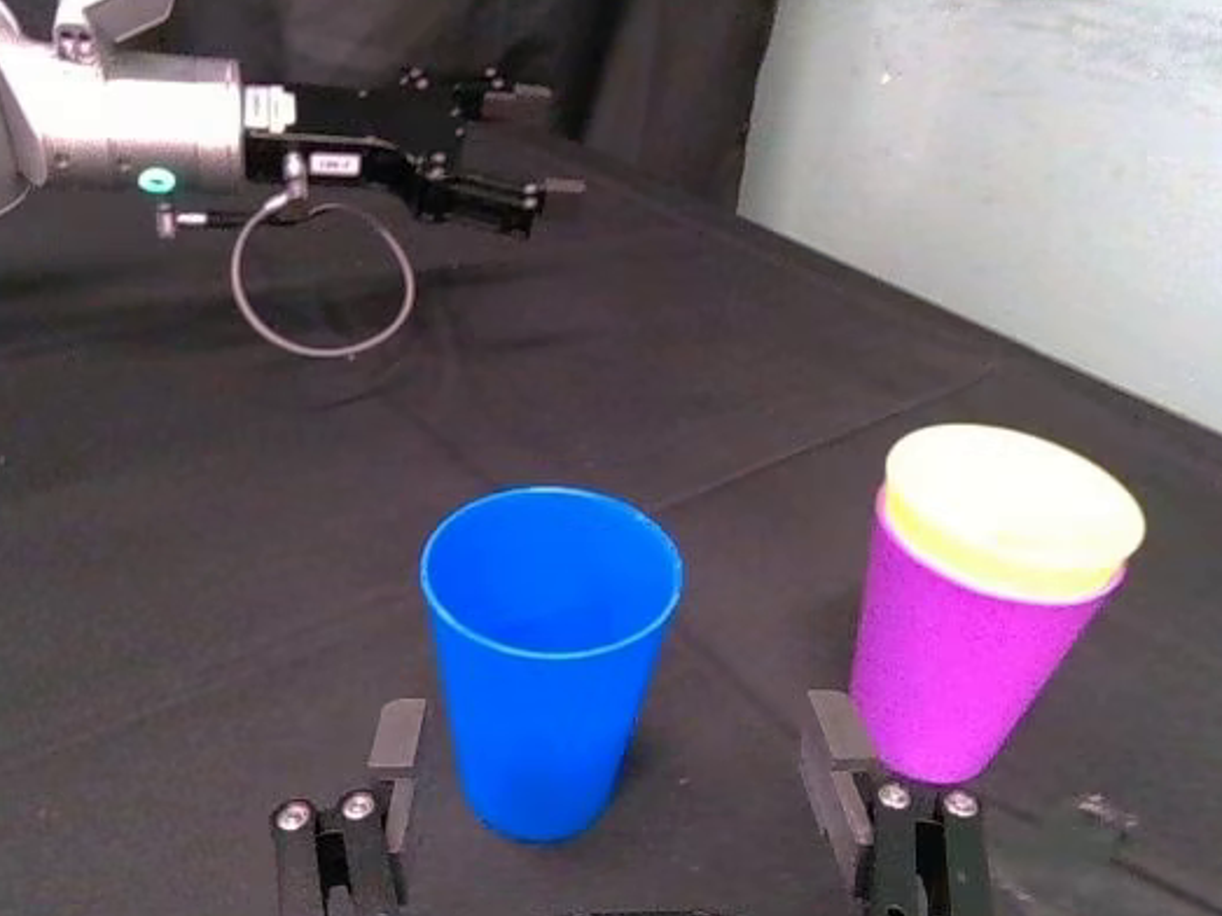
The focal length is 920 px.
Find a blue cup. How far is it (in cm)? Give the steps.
Location: (552, 583)
Edges: (472, 804), (580, 492)
Span in pixels = √((580 − 472)² + (804 − 492)²) = 330 px
Physical span ≈ 9.0 cm
Depth = focal length × physical span / span in pixels = 920 × 9.0 / 330 = 25.1 cm
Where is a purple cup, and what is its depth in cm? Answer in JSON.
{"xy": [952, 664], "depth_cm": 24.3}
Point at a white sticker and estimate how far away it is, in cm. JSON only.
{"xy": [323, 162], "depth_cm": 40.0}
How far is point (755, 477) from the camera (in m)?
0.41
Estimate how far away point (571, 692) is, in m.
0.21
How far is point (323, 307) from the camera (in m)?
0.53
